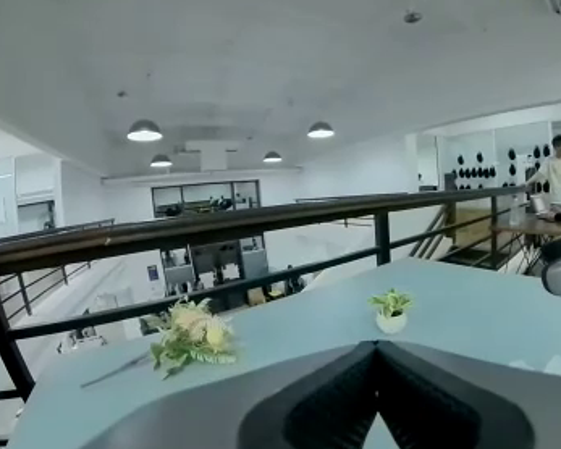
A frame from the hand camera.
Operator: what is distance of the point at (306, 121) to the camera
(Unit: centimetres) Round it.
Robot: 577 cm
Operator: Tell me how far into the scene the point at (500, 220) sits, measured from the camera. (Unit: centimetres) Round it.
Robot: 147 cm
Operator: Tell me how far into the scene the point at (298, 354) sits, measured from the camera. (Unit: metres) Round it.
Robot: 0.43 m
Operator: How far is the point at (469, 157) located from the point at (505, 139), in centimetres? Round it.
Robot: 88 cm
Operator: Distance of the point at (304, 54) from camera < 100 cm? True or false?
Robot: False
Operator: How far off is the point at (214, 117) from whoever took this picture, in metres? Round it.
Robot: 5.76 m
